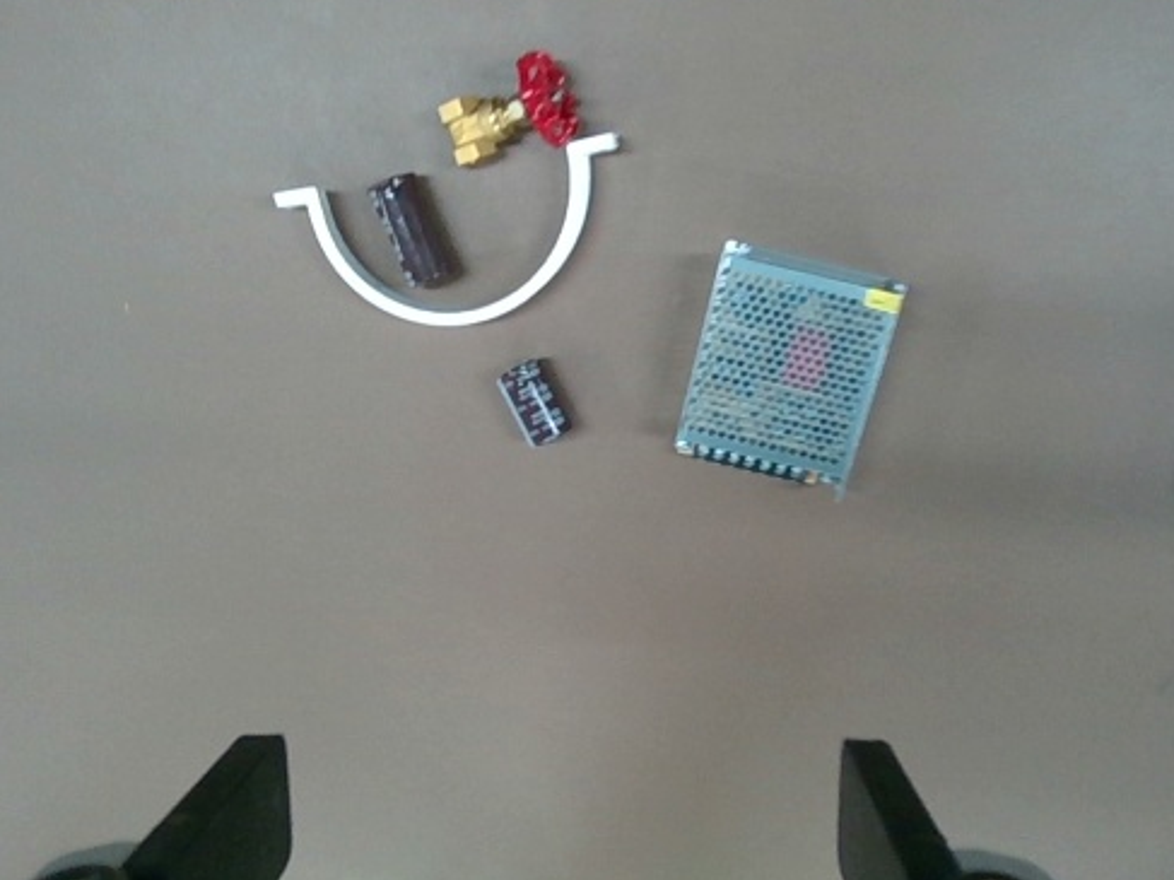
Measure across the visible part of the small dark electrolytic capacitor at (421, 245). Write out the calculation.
Physical size ≈ 6.4 cm
Endpoints: (391, 179), (439, 285)
Apparent size = √((439 − 391)² + (285 − 179)²) = 116 px
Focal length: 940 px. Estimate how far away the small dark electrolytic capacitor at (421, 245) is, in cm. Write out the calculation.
Depth = focal length × physical size ÷ apparent size = 940 × 6.4 ÷ 116 = 51.9 cm
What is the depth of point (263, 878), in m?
0.143
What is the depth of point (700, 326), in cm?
56.0
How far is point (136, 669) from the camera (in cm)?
64.4
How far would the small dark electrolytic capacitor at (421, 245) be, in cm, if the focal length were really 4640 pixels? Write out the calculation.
Depth = focal length × physical size ÷ apparent size = 4640 × 6.4 ÷ 116 = 256.0 cm
